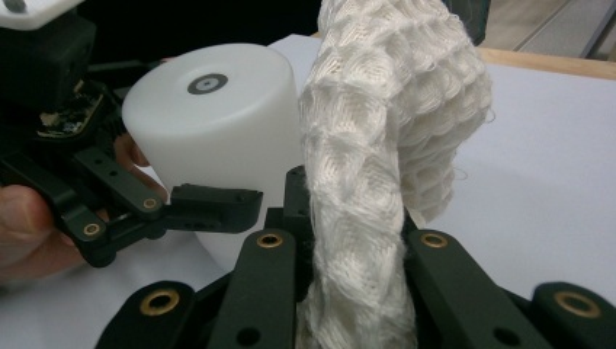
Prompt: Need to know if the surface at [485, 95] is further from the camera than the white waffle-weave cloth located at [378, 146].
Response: yes

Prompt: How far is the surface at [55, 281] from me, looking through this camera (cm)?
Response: The camera is 23.9 centimeters from the surface at [55, 281].

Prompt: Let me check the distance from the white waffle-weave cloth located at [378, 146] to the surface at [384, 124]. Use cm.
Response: I'd say 0.5 centimeters.

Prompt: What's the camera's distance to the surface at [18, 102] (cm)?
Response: It's 13.4 centimeters away.

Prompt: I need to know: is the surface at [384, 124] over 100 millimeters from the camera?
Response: no

